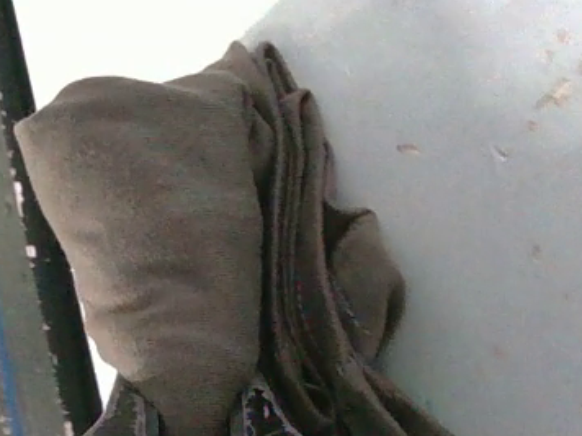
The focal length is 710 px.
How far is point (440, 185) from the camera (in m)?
0.124
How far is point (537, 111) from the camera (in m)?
0.107
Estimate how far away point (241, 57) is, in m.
0.155
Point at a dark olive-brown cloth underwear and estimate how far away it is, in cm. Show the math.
Position in the image: (236, 276)
Edge pixels: (104, 358), (390, 260)
Size in the image = sqrt((390 - 104)^2 + (358 - 260)^2) = 302 px
Physical size ≈ 5.6 cm
Depth = focal length * physical size / size in the image = 710 * 5.6 / 302 = 13.2 cm
